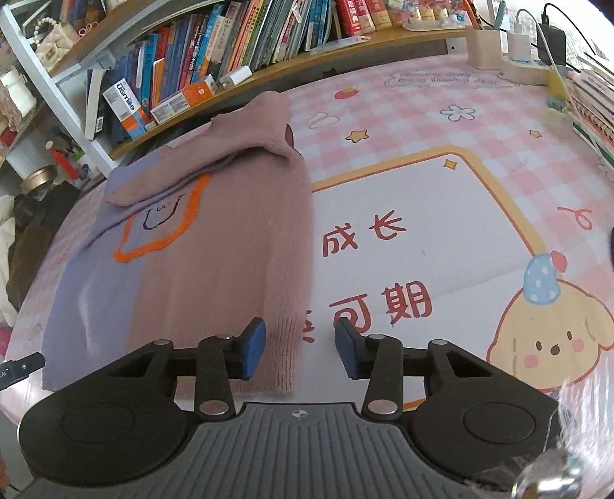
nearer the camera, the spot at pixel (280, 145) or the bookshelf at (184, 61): the spot at pixel (280, 145)
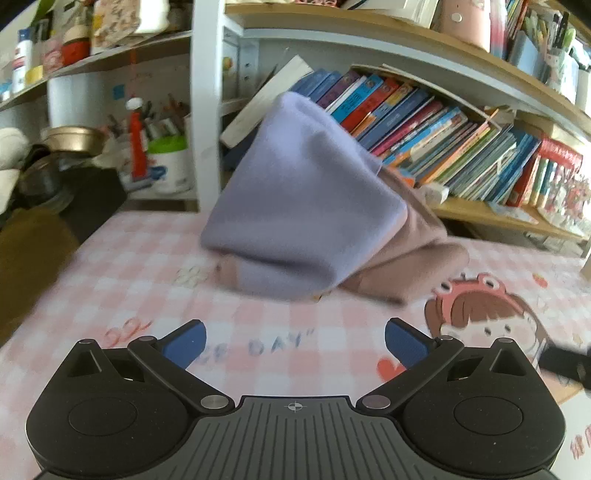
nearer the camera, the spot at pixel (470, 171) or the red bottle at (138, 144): the red bottle at (138, 144)
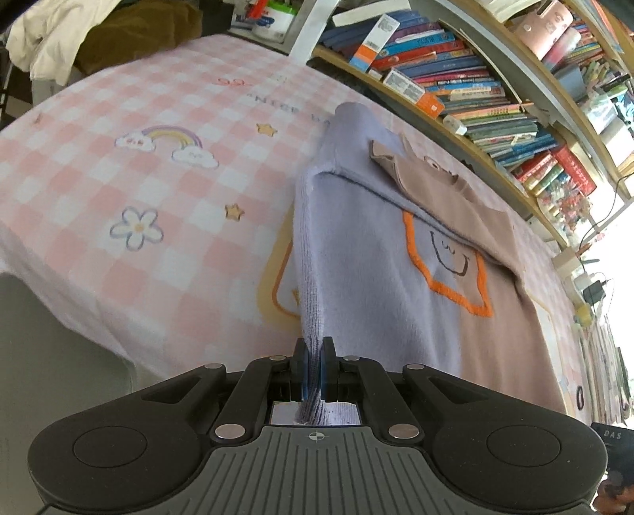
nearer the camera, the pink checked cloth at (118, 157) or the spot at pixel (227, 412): the spot at pixel (227, 412)
